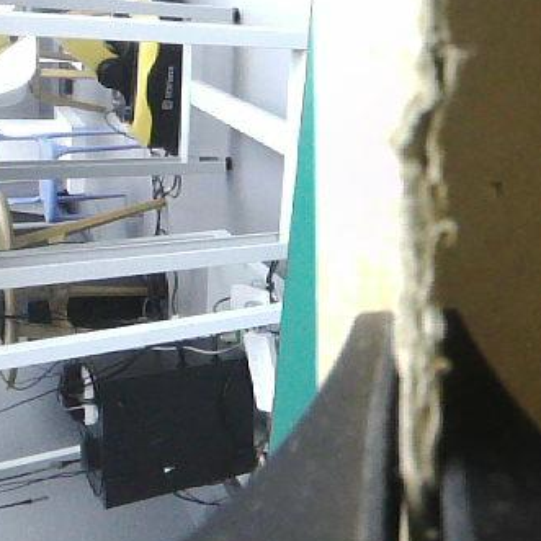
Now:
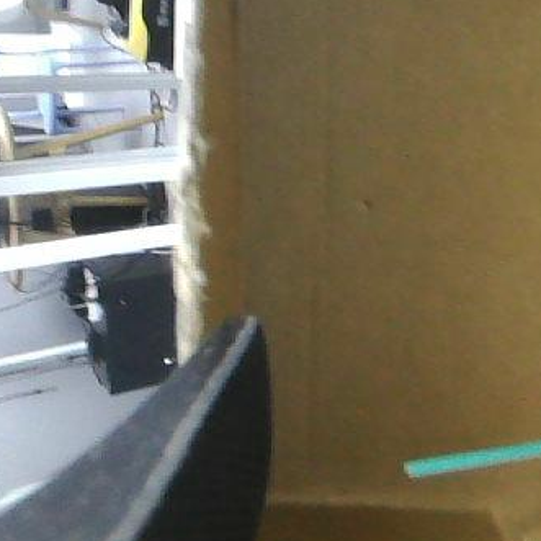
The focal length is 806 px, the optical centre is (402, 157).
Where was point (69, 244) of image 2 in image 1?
[66, 340]
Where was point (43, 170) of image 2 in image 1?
[42, 261]
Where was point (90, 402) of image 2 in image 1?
[84, 514]
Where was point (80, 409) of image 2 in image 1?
[73, 521]
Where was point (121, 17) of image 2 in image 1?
[125, 100]
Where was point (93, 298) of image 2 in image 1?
[90, 399]
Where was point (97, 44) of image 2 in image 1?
[100, 129]
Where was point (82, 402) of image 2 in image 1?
[75, 514]
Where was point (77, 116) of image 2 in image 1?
[78, 203]
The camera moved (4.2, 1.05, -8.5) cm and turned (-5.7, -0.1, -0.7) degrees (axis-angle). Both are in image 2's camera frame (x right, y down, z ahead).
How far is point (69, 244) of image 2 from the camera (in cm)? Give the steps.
In image 1: (66, 340)
Lens distortion: small
With the camera's turn undone = (66, 340) rotated by (5.7, 0.1, 0.7) degrees = (72, 253)
Parallax in y = 253 - 244 = 9 px, too small to triangulate
Depth by eye ≈ 195.0 cm
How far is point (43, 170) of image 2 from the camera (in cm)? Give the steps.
In image 1: (42, 261)
Lens distortion: small
With the camera's turn undone = (42, 261) rotated by (5.7, 0.1, 0.7) degrees = (46, 176)
Parallax in y = 176 - 170 = 6 px, too small to triangulate
Depth by eye ≈ 195.0 cm
